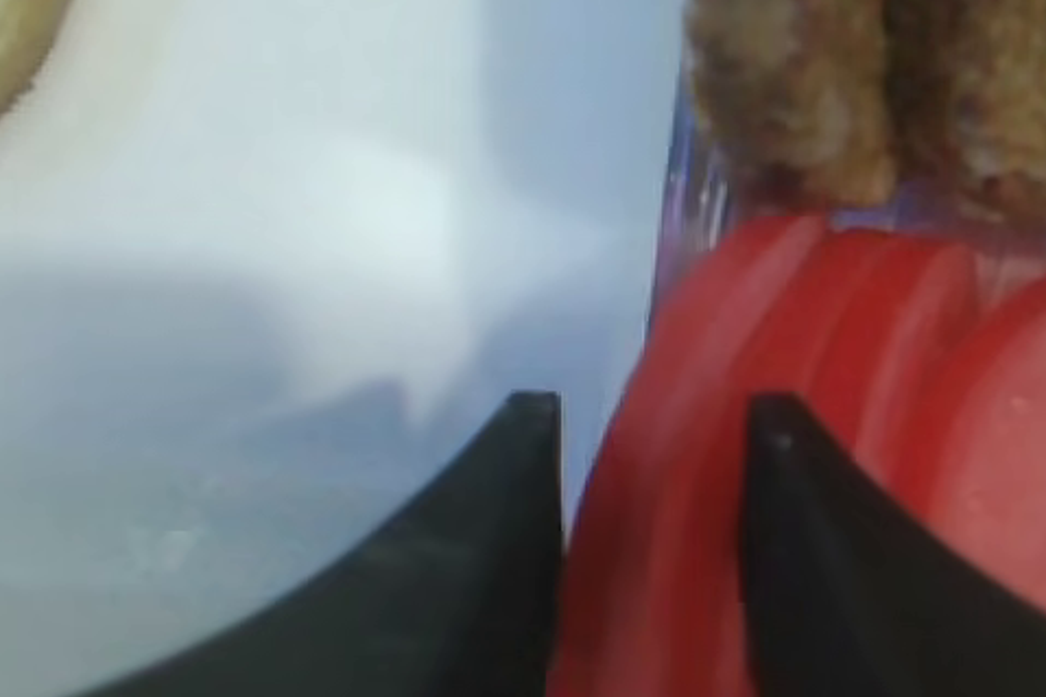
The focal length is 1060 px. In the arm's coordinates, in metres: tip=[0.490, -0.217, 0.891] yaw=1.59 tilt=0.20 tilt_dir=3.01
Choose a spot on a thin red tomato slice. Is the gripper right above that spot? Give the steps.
Thin red tomato slice: at (916, 302)
Where the gripper would land: (652, 471)
Gap right in the image ≈ 0.034 m
Gap up in the image ≈ 0.016 m
Image right, in the arm's axes = (cos(yaw), sin(yaw)) = (cos(1.59), sin(1.59)) = (-0.019, 1.000)
Image up, in the arm's axes = (-sin(yaw), cos(yaw)) = (-1.000, -0.019)
Move = gap right × image right + gap up × image up = 0.034 × (-0.019, 1.000) + 0.016 × (-1.000, -0.019) = (-0.017, 0.034) m
New position = tip + move = (0.490, -0.217) + (-0.017, 0.034) = (0.473, -0.183) m
Length of the move = √((-0.017)² + 0.034²) = 0.038 m
Lined up (within 0.02 m)? 0.038 ≥ 0.02, so no
